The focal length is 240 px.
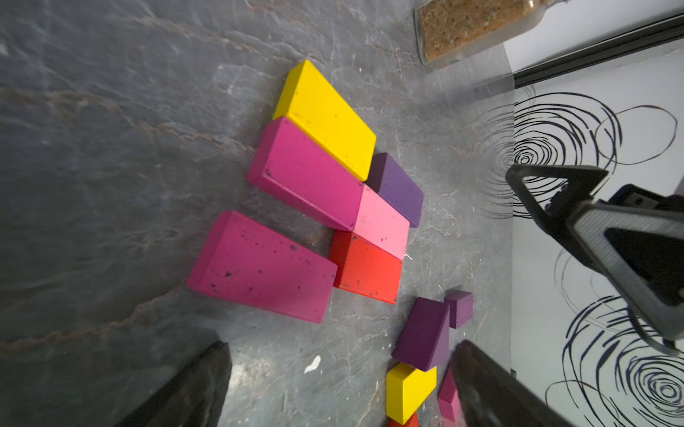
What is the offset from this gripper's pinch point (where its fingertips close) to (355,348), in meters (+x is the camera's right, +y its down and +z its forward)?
(0.010, 0.031, 0.062)

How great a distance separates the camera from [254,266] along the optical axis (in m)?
0.09

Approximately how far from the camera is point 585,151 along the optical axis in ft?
1.88

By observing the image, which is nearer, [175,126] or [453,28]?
[175,126]

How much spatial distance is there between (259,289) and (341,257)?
0.166 ft

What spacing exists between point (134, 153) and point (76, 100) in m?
0.02

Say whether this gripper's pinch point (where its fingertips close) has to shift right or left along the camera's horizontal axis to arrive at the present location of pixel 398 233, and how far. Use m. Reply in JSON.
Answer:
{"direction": "right", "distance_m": 0.041}

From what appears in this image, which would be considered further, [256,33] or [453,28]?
[453,28]

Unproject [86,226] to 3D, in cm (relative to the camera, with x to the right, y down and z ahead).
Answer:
(-7.4, 0.3, 7.0)

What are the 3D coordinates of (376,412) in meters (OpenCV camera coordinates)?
(0.027, 0.135, 0.174)

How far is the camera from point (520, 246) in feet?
2.06

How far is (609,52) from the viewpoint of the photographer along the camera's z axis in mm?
551

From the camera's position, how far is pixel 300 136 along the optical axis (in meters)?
0.11

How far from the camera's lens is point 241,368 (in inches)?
4.07

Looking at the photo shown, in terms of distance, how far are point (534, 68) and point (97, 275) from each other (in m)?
0.91

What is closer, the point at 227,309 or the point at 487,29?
the point at 227,309

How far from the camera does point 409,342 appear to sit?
19.1 cm

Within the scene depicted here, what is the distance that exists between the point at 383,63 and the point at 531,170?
0.528 feet

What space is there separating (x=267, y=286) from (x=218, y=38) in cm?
9.7

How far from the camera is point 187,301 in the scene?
89mm

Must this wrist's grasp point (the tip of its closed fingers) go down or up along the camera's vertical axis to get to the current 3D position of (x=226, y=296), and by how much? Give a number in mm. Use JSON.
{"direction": "up", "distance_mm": 24}

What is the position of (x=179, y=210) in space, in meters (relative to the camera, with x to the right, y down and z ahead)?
(-0.058, -0.002, 0.087)

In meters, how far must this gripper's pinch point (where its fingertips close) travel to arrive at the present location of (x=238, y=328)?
0.04

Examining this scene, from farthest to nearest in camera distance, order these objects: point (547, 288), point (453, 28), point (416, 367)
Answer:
point (547, 288) > point (453, 28) > point (416, 367)

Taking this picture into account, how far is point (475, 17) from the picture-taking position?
191 millimetres

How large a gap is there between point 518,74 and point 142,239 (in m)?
0.90

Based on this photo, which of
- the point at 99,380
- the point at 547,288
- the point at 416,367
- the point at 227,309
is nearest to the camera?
the point at 99,380
